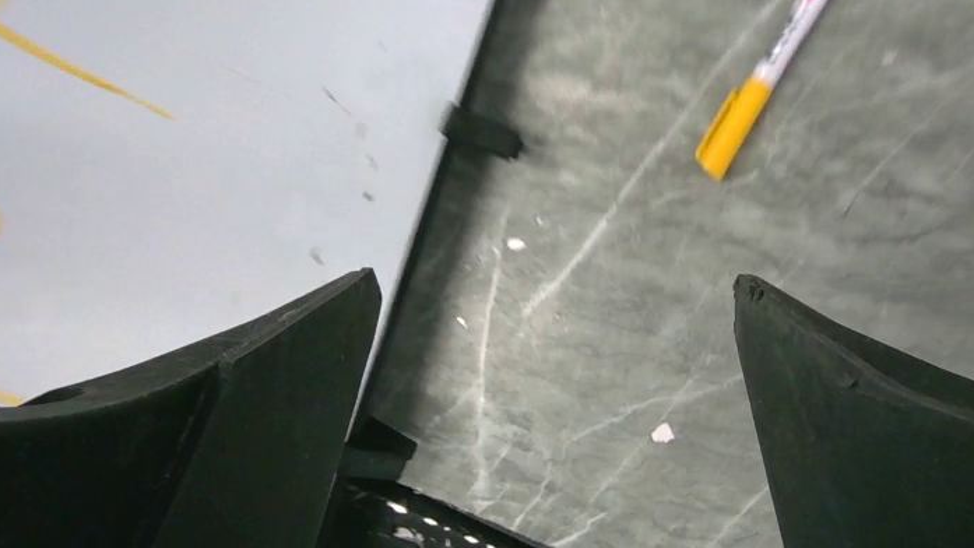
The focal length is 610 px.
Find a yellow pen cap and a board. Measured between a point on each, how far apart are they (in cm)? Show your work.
Yellow pen cap: at (721, 143), depth: about 24.3 cm
Board: at (228, 30), depth: about 21.7 cm
Difference in the image plane: about 18.8 cm
Depth difference = 24.3 - 21.7 = 2.6 cm
Straight-line distance = sqrt(difference in the image plane^2 + depth difference^2) = sqrt(18.8^2 + 2.6^2) = 19.0 cm
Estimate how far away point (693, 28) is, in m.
0.251
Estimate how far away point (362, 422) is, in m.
0.274
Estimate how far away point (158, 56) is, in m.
0.213
